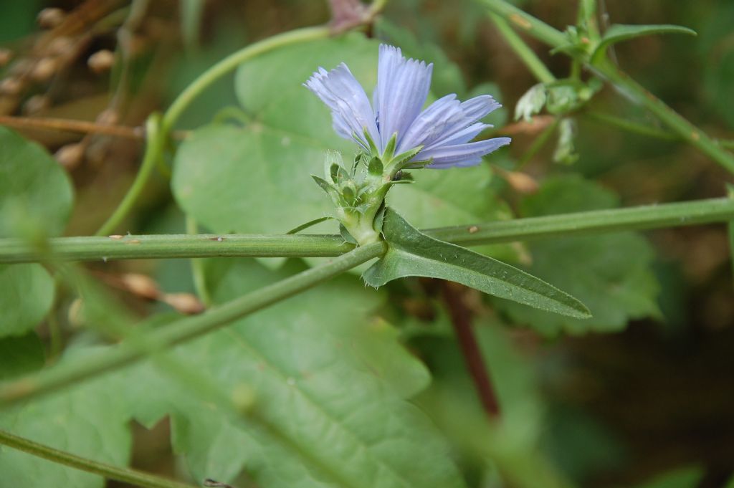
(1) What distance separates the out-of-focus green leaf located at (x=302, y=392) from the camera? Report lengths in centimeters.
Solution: 17.9
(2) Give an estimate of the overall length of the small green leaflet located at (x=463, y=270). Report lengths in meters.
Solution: 0.028
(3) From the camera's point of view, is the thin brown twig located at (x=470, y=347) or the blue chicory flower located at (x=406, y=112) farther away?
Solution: thin brown twig
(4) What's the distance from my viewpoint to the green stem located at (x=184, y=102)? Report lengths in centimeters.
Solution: 20.2
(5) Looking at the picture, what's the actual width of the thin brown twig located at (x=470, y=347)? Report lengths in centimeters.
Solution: 0.3
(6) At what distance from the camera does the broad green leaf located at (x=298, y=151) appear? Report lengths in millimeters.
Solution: 194
